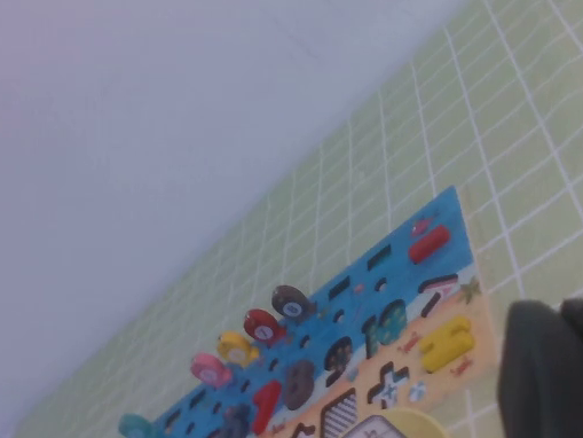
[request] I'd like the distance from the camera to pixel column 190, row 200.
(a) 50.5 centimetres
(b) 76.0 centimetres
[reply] b
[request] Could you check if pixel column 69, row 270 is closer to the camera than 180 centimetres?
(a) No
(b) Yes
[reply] b
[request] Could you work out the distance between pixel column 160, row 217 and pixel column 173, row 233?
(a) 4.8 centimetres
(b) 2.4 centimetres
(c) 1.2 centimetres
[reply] b
